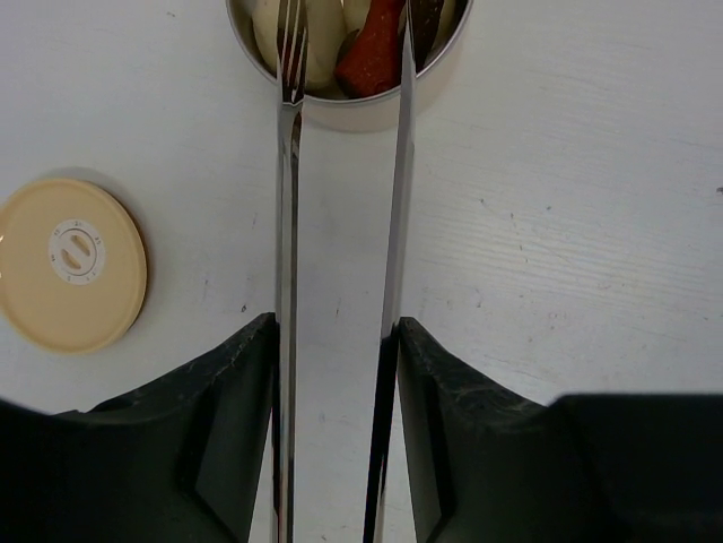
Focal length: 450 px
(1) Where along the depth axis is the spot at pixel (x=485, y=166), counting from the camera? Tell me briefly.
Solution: Roughly 25.4 cm from the viewpoint.
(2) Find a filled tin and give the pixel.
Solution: (x=350, y=113)
